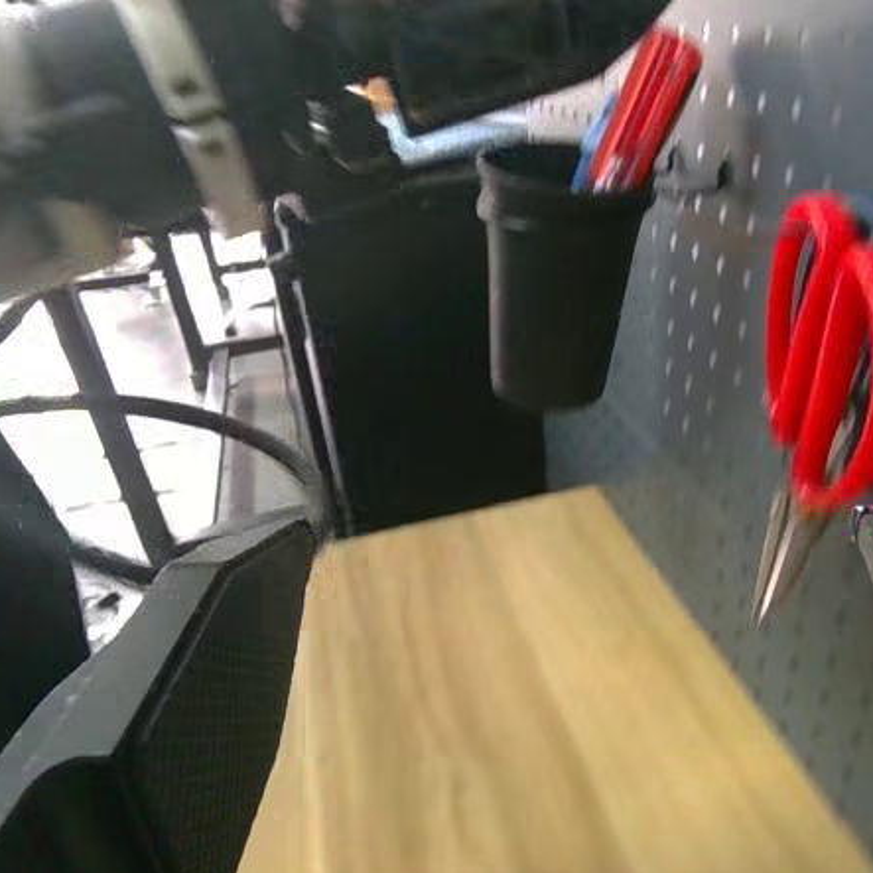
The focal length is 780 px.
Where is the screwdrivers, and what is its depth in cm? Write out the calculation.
Pixel: (643, 103)
Edge pixels: (617, 103), (673, 127)
Size in the image = √((673 - 617)² + (127 - 103)²) = 61 px
Physical size ≈ 2.5 cm
Depth = focal length · physical size / size in the image = 780 · 2.5 / 61 = 32.0 cm
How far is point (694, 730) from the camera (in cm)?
39.6
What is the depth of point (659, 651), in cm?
44.4
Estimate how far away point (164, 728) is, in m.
0.064
